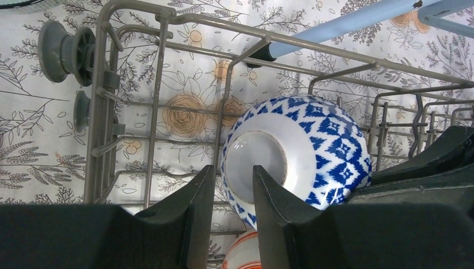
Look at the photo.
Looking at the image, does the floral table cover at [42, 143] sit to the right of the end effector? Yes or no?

No

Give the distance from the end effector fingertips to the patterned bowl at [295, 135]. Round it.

4 centimeters

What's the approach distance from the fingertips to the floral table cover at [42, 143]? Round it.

3 centimeters

